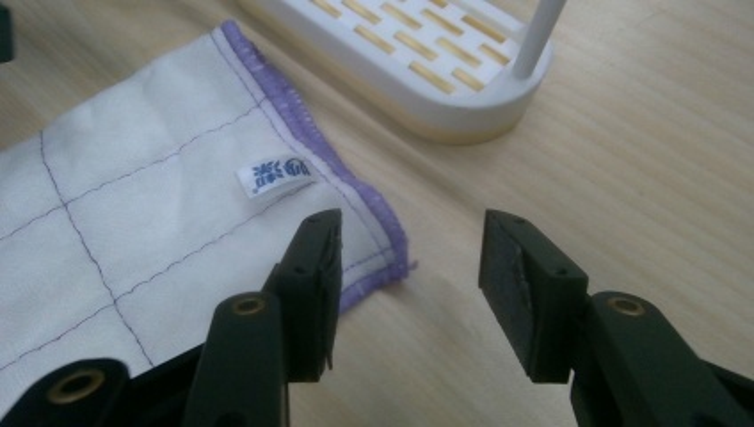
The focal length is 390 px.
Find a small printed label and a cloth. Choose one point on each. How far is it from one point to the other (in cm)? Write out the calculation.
Small printed label: pixel (281, 173), depth ≈ 14.6 cm
Cloth: pixel (143, 235), depth ≈ 14.8 cm
Difference in the image plane ≈ 5.9 cm
Depth difference = 14.8 − 14.6 = 0.2 cm
Distance = √(difference in the image plane² + depth difference²) = √(5.9² + 0.2²) = 5.9 cm
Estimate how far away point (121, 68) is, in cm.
17.9
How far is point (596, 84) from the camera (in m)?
0.170
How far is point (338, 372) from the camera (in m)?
0.128
